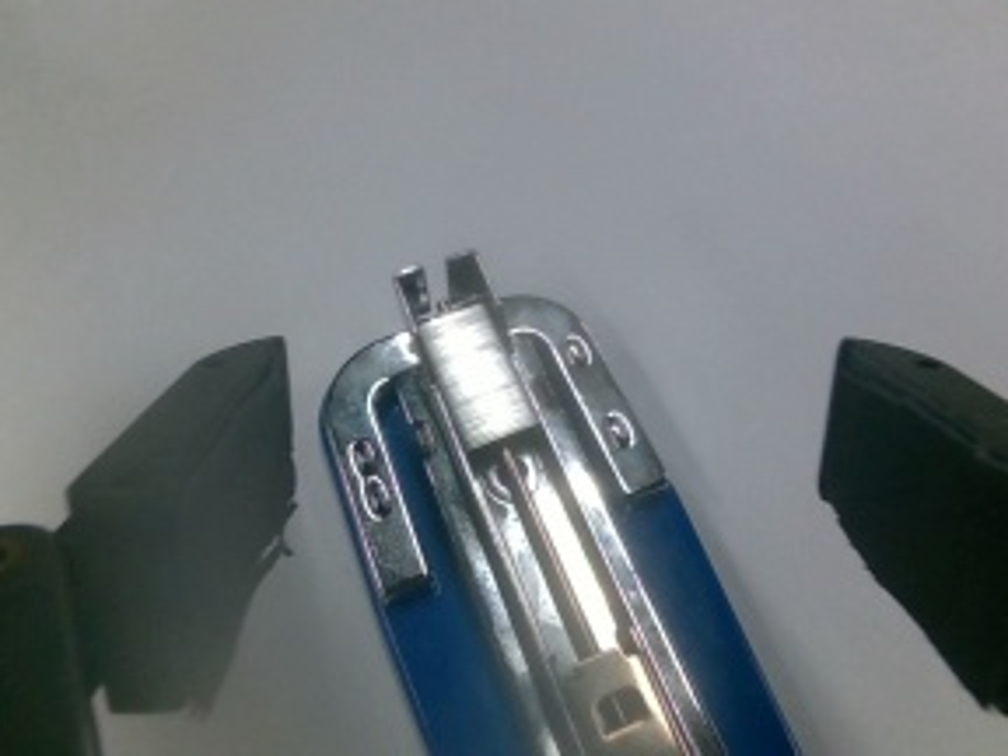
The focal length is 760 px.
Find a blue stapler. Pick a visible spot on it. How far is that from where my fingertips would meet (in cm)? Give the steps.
Where the fingertips would meet: pixel (549, 379), depth ≈ 11.2 cm
Blue stapler: pixel (565, 631), depth ≈ 10.7 cm
Forward = object depth - fingertip depth = 10.7 - 11.2 = -0.5 cm
Right of the fingertips ≈ 0.2 cm
Down from the fingertips ≈ 3.5 cm
Straight-line distance = sqrt(forward^2 + right^2 + down^2) = sqrt((-0.5)^2 + 0.2^2 + 3.5^2) = 3.5 cm
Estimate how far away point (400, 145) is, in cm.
19.5
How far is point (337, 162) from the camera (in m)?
0.193
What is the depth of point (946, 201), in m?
0.179
